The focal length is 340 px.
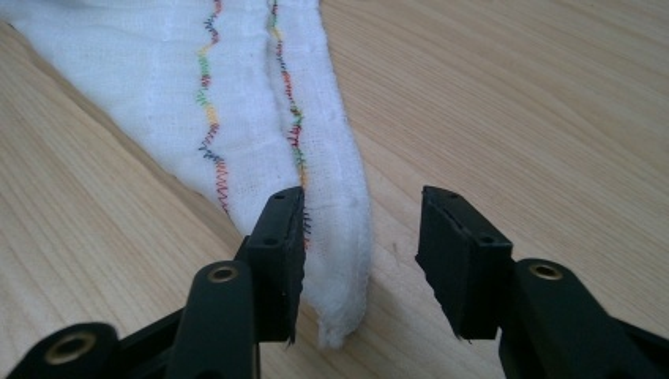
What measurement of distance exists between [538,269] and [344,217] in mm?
70

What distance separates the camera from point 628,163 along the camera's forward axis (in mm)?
167

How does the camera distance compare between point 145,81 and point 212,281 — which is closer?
point 212,281

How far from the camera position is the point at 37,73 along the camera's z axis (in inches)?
6.74

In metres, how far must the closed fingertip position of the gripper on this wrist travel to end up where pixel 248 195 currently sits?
0.042

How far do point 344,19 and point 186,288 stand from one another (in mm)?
179

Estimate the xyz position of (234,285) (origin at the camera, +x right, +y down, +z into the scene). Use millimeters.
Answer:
(-19, 18, 64)

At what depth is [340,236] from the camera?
121mm

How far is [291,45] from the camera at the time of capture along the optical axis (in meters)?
0.193

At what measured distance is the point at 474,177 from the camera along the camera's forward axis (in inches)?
6.14

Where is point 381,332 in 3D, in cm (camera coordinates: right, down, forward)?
(1.6, 4.9, 11.8)

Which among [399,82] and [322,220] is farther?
[399,82]

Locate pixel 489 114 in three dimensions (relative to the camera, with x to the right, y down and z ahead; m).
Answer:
(0.081, -0.039, 0.178)

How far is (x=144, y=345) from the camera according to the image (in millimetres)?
60

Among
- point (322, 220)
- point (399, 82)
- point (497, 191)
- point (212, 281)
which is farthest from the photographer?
point (399, 82)

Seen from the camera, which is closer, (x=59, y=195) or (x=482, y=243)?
(x=482, y=243)

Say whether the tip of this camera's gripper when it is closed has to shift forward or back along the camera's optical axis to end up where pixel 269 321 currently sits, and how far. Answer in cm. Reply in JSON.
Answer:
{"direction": "back", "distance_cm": 4.0}

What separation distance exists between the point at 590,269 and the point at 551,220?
23 millimetres

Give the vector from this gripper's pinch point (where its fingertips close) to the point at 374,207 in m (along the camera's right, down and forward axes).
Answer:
(0.008, 0.001, 0.028)

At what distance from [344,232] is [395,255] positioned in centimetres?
2.5

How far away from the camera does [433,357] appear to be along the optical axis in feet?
0.377

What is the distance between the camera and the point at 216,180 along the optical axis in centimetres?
12.5

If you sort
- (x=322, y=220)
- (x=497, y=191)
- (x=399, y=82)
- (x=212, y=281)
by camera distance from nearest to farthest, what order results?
(x=212, y=281)
(x=322, y=220)
(x=497, y=191)
(x=399, y=82)

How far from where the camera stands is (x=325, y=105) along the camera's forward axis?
0.171 metres

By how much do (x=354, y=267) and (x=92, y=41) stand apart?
0.169 m

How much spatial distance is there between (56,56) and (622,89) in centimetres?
30.2

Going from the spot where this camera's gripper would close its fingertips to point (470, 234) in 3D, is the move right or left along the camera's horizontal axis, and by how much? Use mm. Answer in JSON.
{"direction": "right", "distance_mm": 20}
